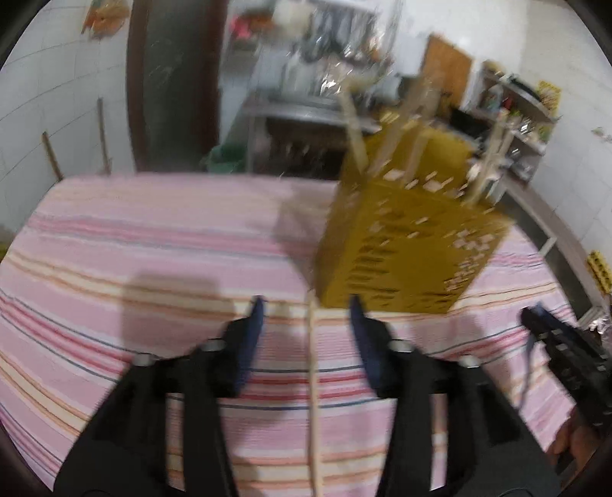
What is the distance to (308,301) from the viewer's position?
8.41 inches

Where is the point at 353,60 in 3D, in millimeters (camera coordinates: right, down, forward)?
(267, -1021, 1010)

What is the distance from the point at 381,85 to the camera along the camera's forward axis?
115.4 centimetres

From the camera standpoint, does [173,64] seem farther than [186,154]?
No

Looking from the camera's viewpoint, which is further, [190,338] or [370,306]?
[370,306]

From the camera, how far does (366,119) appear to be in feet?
2.991

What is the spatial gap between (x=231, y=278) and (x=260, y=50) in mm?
1353

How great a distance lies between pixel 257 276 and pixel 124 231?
0.175 meters

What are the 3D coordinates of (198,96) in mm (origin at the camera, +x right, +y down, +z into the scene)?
(-643, -885, 1107)

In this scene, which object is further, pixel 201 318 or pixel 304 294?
pixel 304 294

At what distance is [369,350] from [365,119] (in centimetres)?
103.7

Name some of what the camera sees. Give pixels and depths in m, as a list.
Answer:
- striped cloth [134, 237]: 0.218 m
- yellow holder [406, 245]: 0.163 m
- single chopstick [314, 401]: 0.145 m

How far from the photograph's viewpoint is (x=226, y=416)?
0.127 m

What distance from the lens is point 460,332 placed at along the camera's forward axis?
207 millimetres

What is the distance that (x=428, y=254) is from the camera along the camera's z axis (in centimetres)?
16.8

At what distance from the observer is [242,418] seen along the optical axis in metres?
0.129

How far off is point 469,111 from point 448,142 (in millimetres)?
1871

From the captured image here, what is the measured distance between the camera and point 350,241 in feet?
0.531
